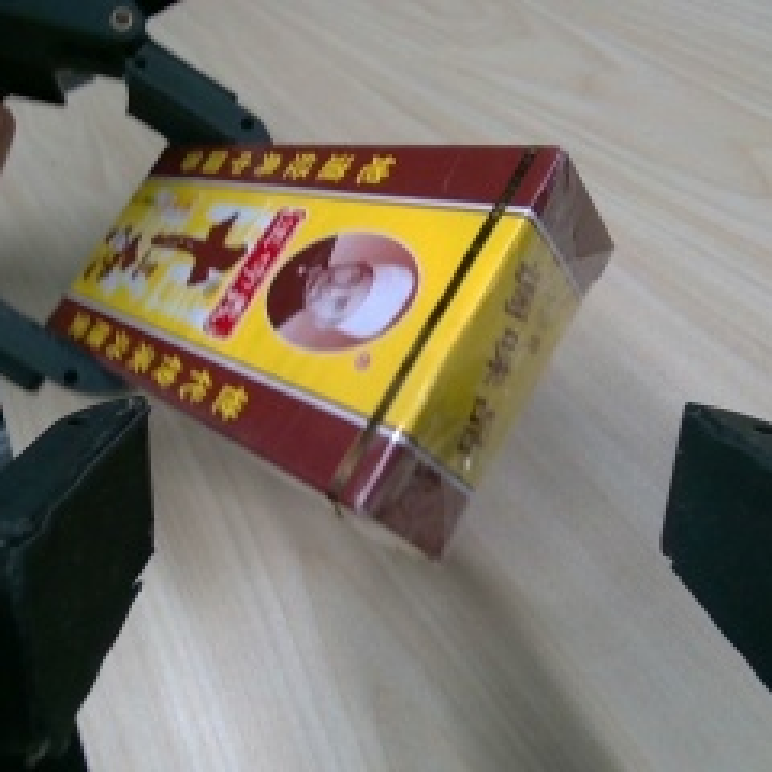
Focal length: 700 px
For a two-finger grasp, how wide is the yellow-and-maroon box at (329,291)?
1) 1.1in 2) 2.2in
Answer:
2
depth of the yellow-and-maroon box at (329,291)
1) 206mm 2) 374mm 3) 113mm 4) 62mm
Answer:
3
